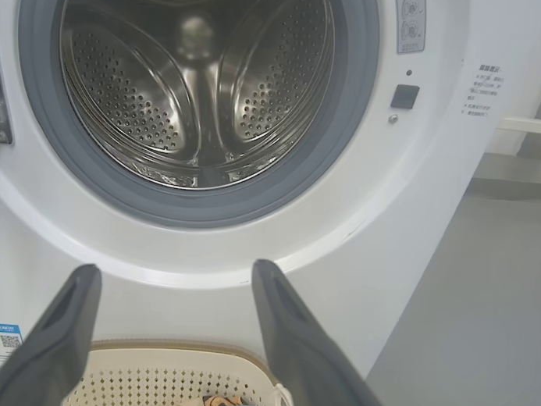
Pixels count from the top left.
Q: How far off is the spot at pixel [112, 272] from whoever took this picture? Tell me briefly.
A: 42.3 cm from the camera.
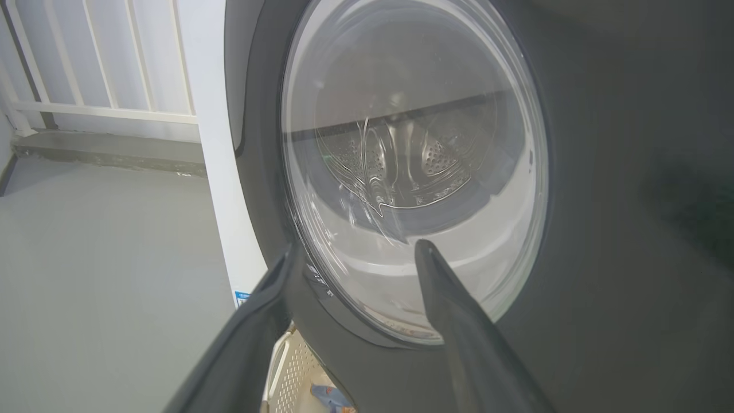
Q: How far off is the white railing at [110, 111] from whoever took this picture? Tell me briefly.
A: 120.6 cm from the camera.
